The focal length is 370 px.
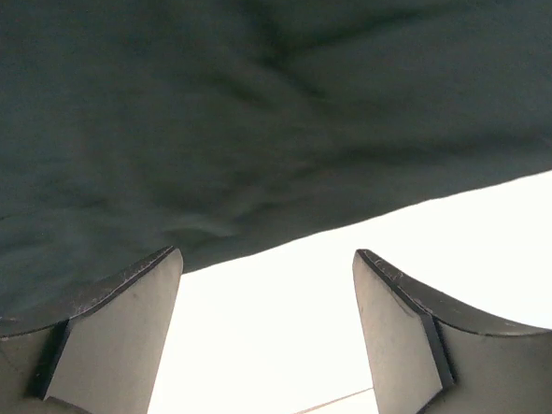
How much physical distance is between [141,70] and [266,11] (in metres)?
0.07

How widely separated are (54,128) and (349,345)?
0.923 ft

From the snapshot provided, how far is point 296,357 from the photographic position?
12.81 inches

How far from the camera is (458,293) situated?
1.010ft

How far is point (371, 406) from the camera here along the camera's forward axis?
395 millimetres

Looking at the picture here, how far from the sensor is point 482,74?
19.8cm

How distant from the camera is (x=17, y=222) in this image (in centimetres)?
21.1

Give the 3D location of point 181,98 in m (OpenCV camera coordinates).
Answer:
(-0.047, -0.054, 0.184)

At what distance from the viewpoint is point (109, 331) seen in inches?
3.52

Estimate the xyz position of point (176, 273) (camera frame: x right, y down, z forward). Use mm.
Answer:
(-41, 27, 150)

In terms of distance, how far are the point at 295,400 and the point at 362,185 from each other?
0.839ft

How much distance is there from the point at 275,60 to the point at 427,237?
0.17 meters

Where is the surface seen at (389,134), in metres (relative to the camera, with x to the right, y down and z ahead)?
(0.066, -0.042, 0.210)

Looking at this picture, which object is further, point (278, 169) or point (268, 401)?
point (268, 401)

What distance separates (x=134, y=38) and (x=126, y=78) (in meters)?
0.02

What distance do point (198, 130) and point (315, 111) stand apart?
63 mm

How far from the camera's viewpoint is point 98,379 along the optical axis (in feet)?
0.28

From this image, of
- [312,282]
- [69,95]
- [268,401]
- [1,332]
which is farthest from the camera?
[268,401]

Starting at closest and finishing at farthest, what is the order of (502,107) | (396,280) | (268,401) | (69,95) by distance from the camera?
(396,280) < (69,95) < (502,107) < (268,401)

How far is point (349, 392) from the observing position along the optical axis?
0.37 metres

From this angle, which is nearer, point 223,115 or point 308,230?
point 223,115

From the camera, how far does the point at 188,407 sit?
34.6cm
